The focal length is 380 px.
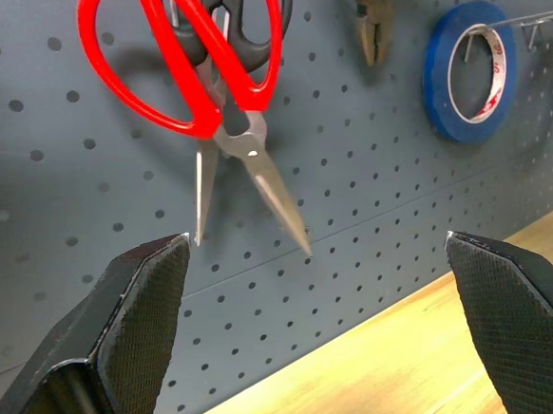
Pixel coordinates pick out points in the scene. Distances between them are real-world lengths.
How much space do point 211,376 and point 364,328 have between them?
5.64 inches

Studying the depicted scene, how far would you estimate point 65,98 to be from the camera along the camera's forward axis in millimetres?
195

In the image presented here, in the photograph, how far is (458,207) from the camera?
385mm

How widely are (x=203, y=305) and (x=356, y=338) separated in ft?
0.478

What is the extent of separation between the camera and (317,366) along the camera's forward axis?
12.29 inches

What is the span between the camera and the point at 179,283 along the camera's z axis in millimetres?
96

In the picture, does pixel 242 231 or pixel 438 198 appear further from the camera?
pixel 438 198

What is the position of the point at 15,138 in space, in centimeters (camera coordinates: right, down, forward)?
(-13.2, -3.5, 19.1)

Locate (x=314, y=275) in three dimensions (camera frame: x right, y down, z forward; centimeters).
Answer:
(3.3, 5.9, 32.0)

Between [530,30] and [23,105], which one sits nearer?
[23,105]

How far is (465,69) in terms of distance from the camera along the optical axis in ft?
1.070

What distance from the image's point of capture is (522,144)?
16.17 inches

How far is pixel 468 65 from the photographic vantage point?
32.7cm

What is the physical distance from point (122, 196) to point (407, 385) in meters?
0.247

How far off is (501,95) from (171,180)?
0.304 meters

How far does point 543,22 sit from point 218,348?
1.437ft

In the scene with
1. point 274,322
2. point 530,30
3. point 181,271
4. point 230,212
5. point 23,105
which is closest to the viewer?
point 181,271

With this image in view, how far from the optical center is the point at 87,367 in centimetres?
5.7

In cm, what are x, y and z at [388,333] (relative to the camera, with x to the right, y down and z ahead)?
(10.0, 11.4, 33.2)

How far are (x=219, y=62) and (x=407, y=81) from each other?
7.57 inches

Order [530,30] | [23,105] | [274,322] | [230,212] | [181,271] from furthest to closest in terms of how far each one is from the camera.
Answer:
[530,30], [274,322], [230,212], [23,105], [181,271]

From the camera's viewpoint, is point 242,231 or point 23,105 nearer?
point 23,105

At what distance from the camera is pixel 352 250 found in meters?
0.332
